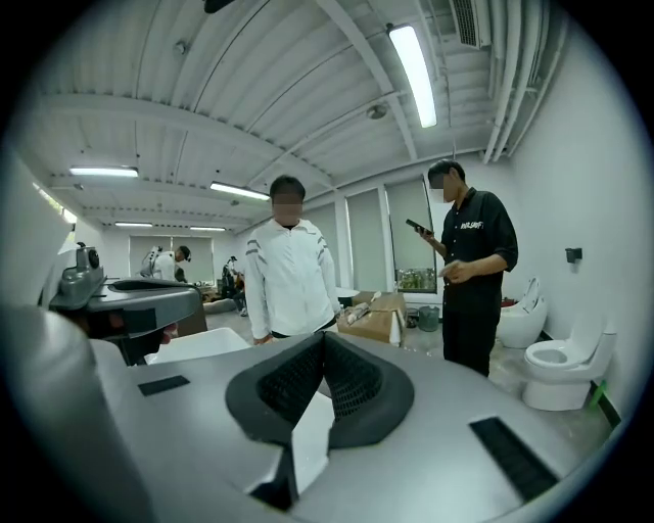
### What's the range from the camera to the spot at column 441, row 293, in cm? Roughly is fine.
221 centimetres

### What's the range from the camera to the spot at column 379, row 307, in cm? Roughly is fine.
151 centimetres

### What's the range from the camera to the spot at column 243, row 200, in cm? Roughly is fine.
324 centimetres

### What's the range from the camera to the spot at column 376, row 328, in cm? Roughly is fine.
140 centimetres

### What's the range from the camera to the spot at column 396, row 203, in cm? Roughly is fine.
269 centimetres

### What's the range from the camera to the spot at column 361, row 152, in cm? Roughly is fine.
224 centimetres

